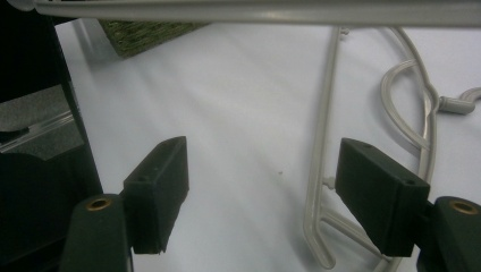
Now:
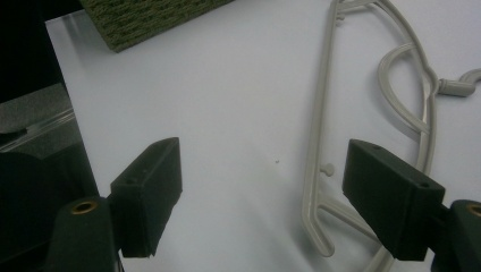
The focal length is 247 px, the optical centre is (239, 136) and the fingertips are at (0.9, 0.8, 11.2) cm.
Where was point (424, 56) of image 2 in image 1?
[426, 73]
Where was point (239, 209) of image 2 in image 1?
[243, 217]
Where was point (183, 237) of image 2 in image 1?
[187, 242]
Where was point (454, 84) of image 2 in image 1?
[454, 102]
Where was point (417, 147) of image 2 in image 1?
[418, 163]
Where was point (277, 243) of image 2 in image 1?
[279, 253]
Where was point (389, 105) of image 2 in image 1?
[391, 121]
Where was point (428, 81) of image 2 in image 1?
[429, 97]
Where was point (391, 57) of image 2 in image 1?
[394, 73]
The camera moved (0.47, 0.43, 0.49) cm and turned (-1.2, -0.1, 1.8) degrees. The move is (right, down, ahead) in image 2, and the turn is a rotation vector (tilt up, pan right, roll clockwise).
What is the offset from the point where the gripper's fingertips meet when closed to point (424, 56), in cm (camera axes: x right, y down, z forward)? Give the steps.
Same point in image 1: (426, 73)
Lens distortion: small
Without the rotation = (426, 73) rotated by (1.2, 0.1, -1.8) degrees = (426, 61)
Disparity in y = 61 − 56 = 5 px, too small to triangulate
Depth by eye ≈ 24.1 cm
Right of the camera ≈ 18.3 cm
Down from the camera ≈ -8.0 cm
Offset = (right, down, depth) − fingertips = (18.3, -8.0, 24.1) − (0.9, 0.8, 11.2) = (17.4, -8.8, 12.9) cm
Would closing now pinch that exact spot? no
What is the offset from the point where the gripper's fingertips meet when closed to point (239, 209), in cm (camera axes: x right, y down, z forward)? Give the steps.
Same point in image 1: (243, 217)
Lens distortion: small
Without the rotation = (243, 217) rotated by (1.2, 0.1, -1.8) degrees = (246, 211)
Disparity in x = 246 − 239 = 7 px, too small to triangulate
Depth by eye ≈ 18.6 cm
Right of the camera = (x − centre x) × depth ÷ focal length = (239 − 239) × 18.6 ÷ 247 = 0.0 cm
Down from the camera = (y − centre y) × depth ÷ focal length = (209 − 136) × 18.6 ÷ 247 = 5.5 cm
Offset = (right, down, depth) − fingertips = (0.0, 5.5, 18.6) − (0.9, 0.8, 11.2) = (-0.9, 4.7, 7.4) cm
Would closing now pinch that exact spot? no
